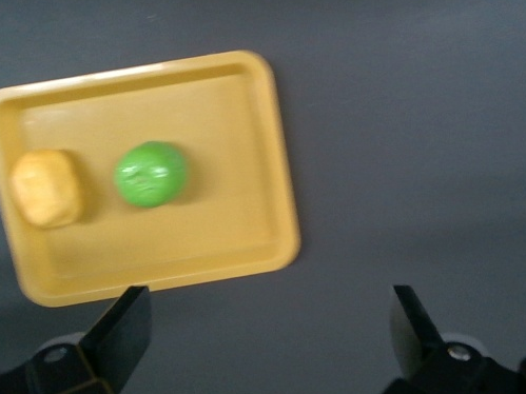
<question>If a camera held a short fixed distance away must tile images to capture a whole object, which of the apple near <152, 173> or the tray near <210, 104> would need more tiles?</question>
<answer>the tray</answer>
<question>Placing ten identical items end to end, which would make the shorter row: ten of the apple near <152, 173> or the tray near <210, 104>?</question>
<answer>the apple</answer>
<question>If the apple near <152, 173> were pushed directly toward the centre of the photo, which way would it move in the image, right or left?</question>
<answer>right</answer>
